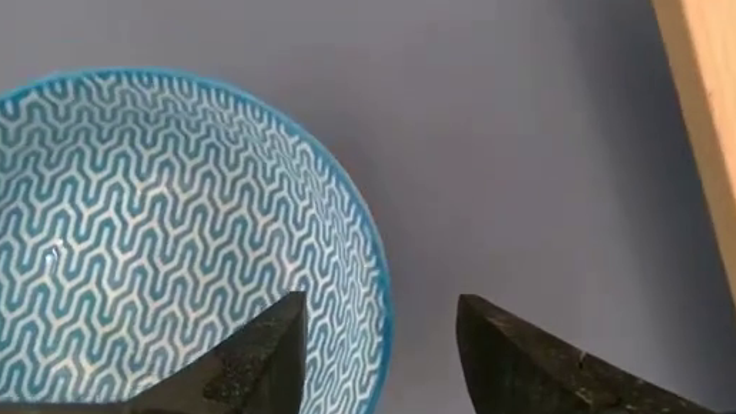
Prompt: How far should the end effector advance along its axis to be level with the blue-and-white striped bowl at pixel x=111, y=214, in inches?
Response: 0.8 inches

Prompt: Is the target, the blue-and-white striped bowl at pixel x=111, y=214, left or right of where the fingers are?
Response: left

